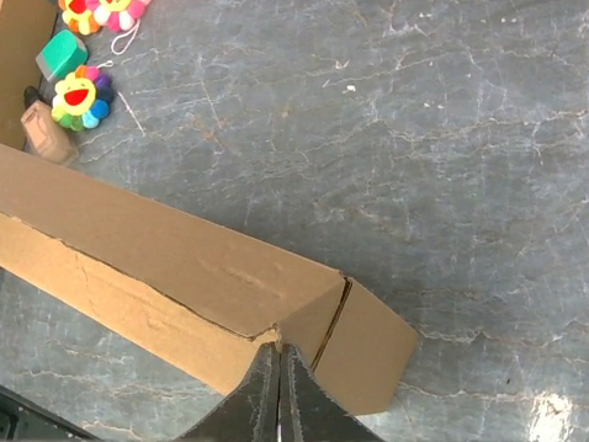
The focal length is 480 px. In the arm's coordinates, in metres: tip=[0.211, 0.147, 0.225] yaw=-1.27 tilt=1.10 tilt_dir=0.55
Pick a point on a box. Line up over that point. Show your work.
Box: at (189, 287)
Where the gripper would land: (347, 360)
Offset right in the picture ~ -0.035 m
Offset up in the picture ~ 0.025 m
Picture right, in the arm's axes = (cos(yaw), sin(yaw)) = (cos(-1.27), sin(-1.27)) = (0.296, -0.955)
Picture up, in the arm's axes = (-sin(yaw), cos(yaw)) = (0.955, 0.296)
Move = offset right * picture right + offset up * picture up = -0.035 * (0.296, -0.955) + 0.025 * (0.955, 0.296) = (0.014, 0.041) m
New position = tip + move = (0.211, 0.147) + (0.014, 0.041) = (0.225, 0.188) m
Distance to move = sqrt(0.014**2 + 0.041**2) = 0.043 m
Lined up to begin with (within 0.02 m)? 0.043 >= 0.02, so no
